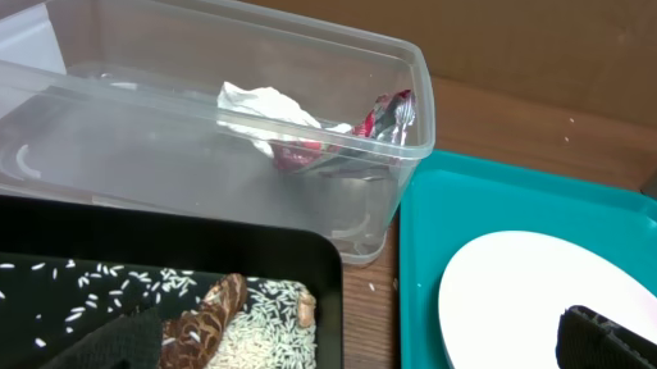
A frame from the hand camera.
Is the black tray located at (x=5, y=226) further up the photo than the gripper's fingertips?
Yep.
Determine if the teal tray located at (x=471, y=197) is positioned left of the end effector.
nope
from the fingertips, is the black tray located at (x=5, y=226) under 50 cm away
yep
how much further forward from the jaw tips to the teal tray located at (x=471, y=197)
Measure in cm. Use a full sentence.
The teal tray located at (x=471, y=197) lies ahead of the gripper tips, along the gripper axis, by 27.4 cm.
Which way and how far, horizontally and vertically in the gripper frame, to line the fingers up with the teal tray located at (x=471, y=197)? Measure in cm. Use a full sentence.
In gripper coordinates, pointing the fingers straight at the teal tray located at (x=471, y=197) calls for a shift of 10.5 cm right and 12.0 cm down.
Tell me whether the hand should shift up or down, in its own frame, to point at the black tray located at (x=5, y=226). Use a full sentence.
For pointing at the black tray located at (x=5, y=226), the required vertical shift in the gripper's frame is down.
